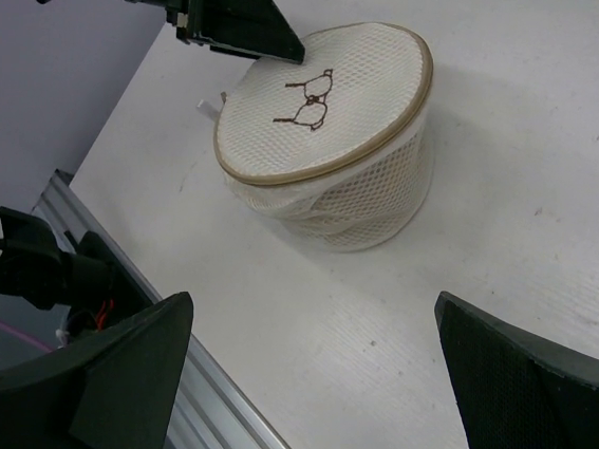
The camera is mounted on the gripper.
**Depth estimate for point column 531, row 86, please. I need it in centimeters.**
I'd estimate 32.3 cm.

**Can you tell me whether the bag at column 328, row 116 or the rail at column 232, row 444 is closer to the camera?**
The bag is nearer.

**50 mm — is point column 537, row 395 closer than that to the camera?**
nope

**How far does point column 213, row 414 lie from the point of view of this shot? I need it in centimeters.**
It's 39.7 cm away.

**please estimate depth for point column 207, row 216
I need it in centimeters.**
The camera is 48.7 cm from point column 207, row 216.

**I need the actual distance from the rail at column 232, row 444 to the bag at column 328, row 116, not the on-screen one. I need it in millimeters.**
About 301 mm.

